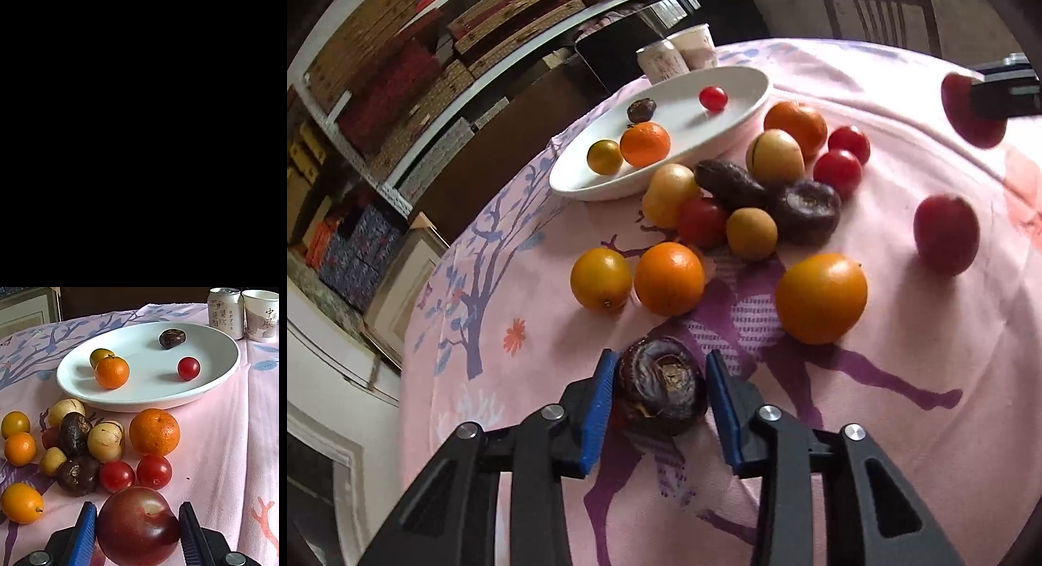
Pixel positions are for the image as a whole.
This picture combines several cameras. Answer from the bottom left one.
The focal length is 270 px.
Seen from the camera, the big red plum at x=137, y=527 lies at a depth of 4 in.
